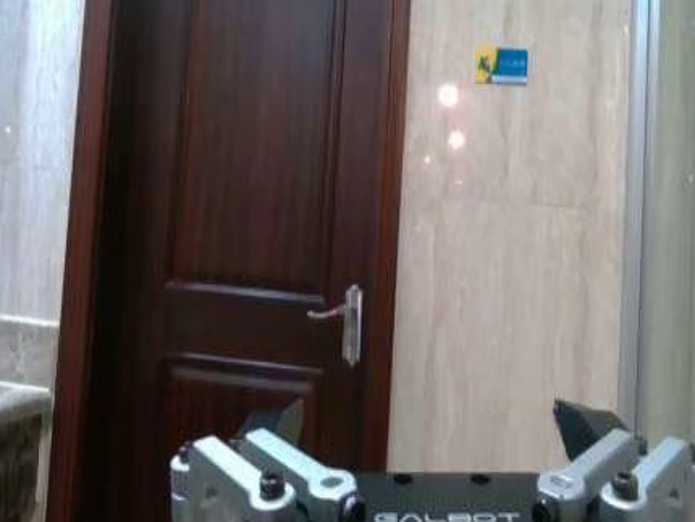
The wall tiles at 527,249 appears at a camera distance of 43.9 inches.
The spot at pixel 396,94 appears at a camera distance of 46.3 inches.
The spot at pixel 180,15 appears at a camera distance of 55.9 inches.
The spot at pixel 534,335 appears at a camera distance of 43.4 inches.
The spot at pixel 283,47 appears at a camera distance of 53.5 inches.
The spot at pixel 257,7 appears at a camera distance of 54.3 inches.
